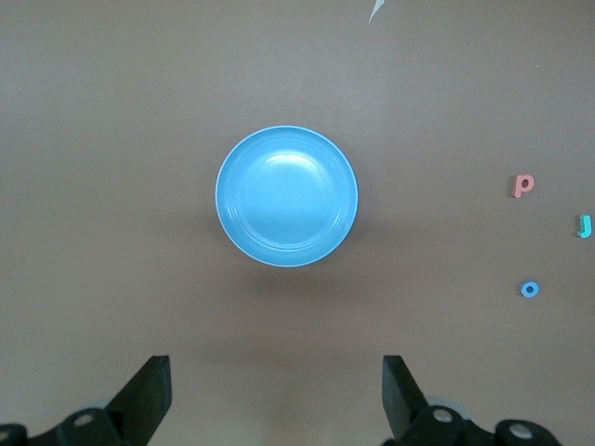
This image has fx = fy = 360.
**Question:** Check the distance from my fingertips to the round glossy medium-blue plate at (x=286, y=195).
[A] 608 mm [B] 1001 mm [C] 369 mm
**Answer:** C

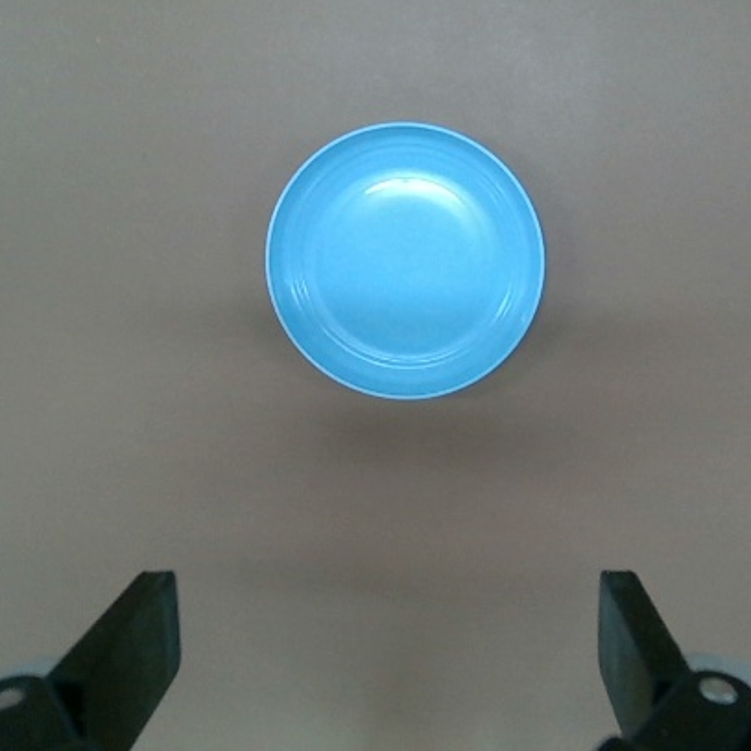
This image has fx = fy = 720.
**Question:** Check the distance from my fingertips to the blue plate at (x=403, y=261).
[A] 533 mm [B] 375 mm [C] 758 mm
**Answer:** B

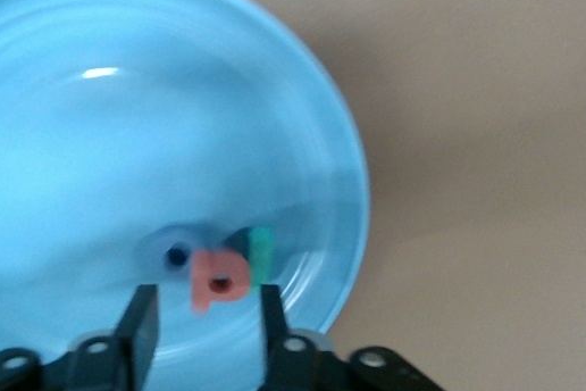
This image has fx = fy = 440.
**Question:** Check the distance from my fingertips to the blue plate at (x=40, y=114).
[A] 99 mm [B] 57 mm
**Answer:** A

